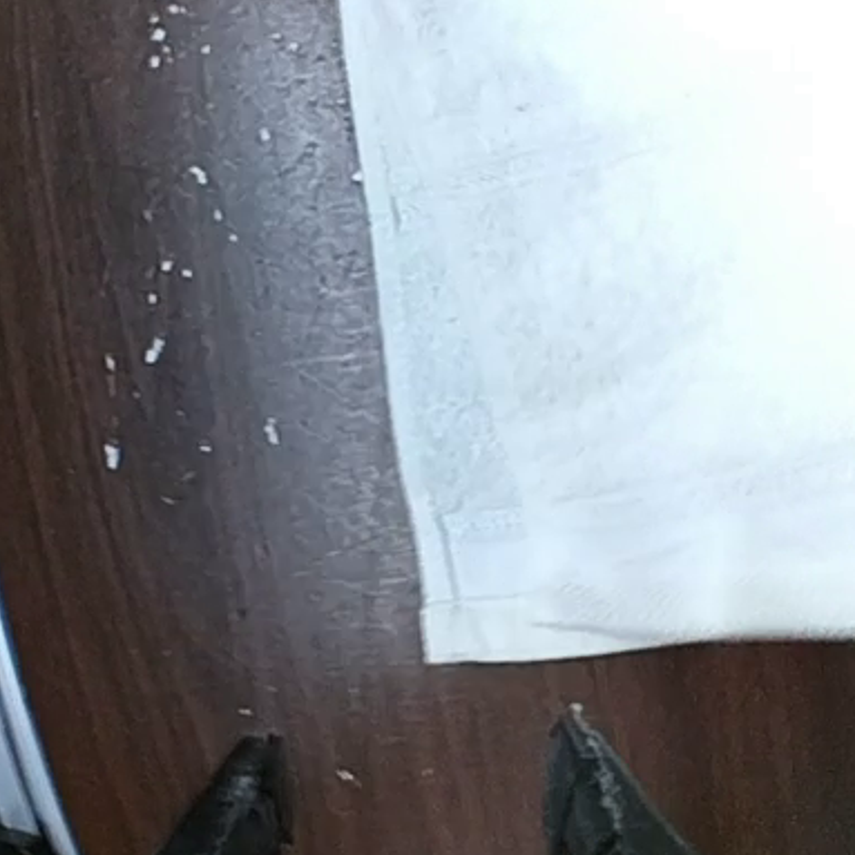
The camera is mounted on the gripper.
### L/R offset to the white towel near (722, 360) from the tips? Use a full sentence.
Seen from the wrist camera, the white towel near (722, 360) is offset from the fingertips by 6.0 cm right.

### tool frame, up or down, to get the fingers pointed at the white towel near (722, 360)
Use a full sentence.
For pointing at the white towel near (722, 360), the required vertical shift in the gripper frame is up.

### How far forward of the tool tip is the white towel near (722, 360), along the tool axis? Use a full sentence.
The axial distance from the jaws to the white towel near (722, 360) is 6.7 cm.

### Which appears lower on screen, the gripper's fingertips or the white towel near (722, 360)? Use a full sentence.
The gripper's fingertips are lower in the photo.

